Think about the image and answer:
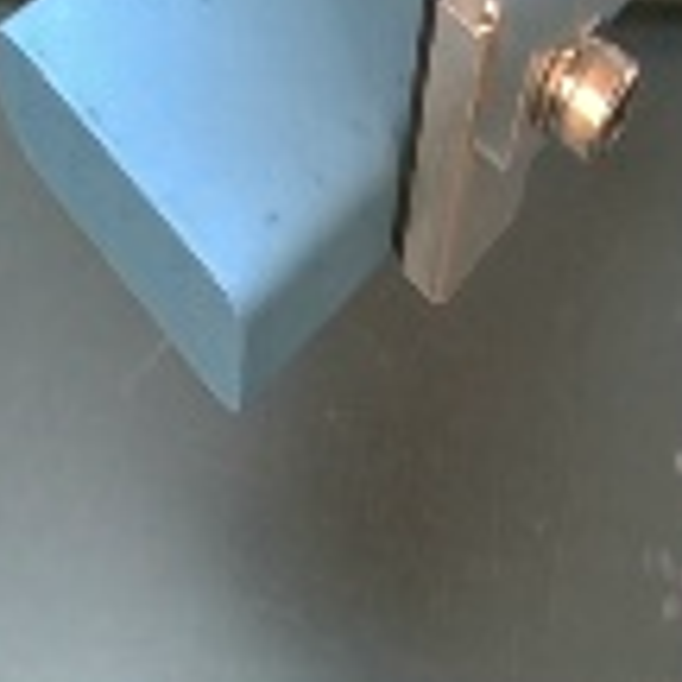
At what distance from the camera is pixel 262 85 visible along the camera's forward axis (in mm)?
122

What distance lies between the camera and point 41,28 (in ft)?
0.405

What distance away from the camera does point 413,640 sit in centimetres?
22.0

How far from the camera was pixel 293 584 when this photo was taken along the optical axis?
22.4cm

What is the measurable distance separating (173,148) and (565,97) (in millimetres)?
45

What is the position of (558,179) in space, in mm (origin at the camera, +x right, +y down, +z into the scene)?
(59, -33, 272)

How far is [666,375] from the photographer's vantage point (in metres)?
0.249

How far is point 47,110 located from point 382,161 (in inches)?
1.73

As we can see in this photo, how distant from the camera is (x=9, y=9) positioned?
11.55 inches

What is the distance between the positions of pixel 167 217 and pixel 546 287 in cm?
16.3

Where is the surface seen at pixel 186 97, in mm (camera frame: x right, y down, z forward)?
(-19, -23, 120)

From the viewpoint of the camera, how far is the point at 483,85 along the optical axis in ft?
0.345

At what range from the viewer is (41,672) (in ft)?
0.702

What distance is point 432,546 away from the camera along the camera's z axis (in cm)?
22.9

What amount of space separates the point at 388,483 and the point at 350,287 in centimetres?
11.3

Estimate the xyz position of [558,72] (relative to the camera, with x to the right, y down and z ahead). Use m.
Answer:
(0.024, -0.022, 0.109)

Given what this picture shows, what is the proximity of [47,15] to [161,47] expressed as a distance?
0.052ft
